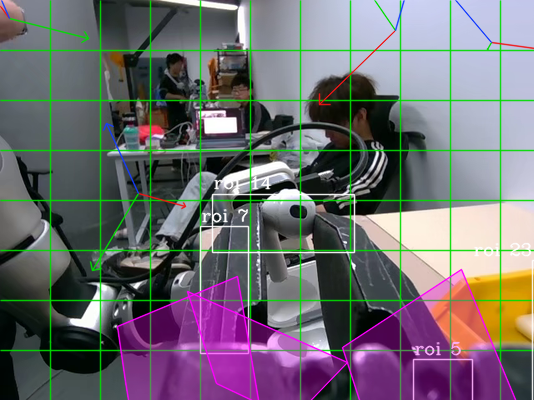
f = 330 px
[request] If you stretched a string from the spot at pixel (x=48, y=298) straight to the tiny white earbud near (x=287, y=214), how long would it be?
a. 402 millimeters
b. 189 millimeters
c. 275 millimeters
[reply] c
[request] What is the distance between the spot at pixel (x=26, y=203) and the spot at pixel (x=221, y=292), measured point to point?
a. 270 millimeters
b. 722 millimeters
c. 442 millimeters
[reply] a
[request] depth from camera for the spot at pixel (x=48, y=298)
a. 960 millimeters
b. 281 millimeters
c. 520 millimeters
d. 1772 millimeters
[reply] b
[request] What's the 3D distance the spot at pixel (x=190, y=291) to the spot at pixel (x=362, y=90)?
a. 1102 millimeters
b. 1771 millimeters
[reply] a
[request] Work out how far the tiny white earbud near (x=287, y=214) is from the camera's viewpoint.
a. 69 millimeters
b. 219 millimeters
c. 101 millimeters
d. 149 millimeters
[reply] c
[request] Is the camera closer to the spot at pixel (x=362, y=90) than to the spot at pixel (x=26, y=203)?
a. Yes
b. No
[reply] b
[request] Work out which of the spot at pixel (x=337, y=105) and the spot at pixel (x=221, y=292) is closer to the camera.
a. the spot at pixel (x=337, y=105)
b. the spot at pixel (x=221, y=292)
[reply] b
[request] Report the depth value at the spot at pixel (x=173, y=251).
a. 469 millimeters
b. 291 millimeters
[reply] b
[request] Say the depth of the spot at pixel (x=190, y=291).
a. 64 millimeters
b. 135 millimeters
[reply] a
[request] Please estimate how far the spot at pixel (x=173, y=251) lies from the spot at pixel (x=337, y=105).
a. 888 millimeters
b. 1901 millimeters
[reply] a
